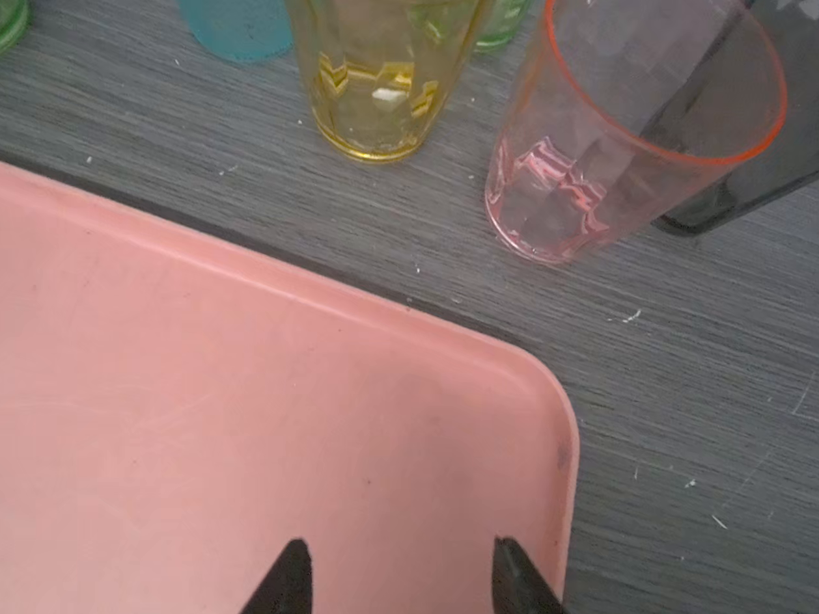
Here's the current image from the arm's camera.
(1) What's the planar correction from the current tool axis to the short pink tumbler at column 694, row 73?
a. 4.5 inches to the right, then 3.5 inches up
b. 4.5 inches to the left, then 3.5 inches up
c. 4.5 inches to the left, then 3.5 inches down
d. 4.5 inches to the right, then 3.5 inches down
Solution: a.
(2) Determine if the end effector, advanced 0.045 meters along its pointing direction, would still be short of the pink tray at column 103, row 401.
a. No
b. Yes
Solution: b.
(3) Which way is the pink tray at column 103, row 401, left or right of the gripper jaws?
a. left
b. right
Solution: a.
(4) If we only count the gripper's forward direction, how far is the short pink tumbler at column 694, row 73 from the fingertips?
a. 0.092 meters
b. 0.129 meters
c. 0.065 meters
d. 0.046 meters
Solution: b.
